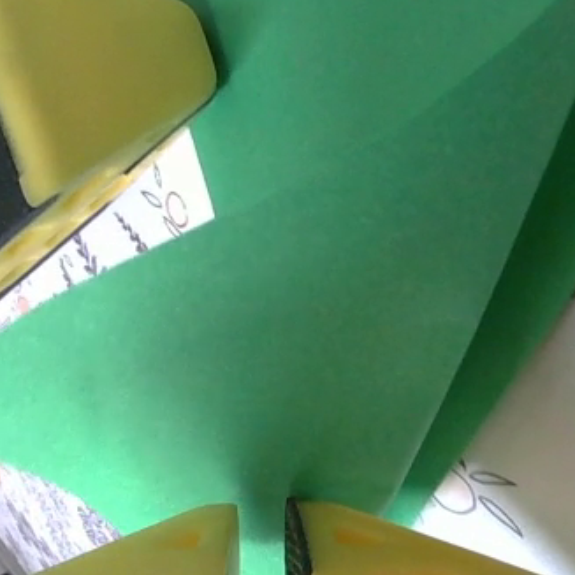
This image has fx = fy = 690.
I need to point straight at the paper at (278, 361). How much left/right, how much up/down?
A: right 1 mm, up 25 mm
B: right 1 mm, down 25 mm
A
